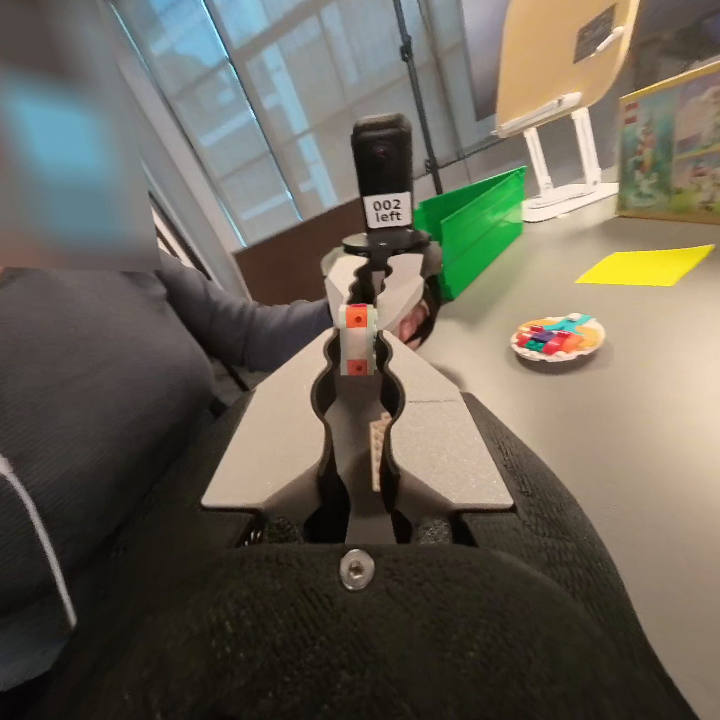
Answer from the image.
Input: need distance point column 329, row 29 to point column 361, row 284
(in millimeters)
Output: 3232 mm
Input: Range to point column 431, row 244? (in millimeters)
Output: 240 mm
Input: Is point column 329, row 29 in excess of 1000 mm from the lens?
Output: yes
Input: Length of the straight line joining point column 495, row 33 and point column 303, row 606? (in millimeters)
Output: 1782 mm
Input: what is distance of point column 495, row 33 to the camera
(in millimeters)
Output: 1159 mm
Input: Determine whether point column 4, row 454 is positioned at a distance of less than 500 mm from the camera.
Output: yes
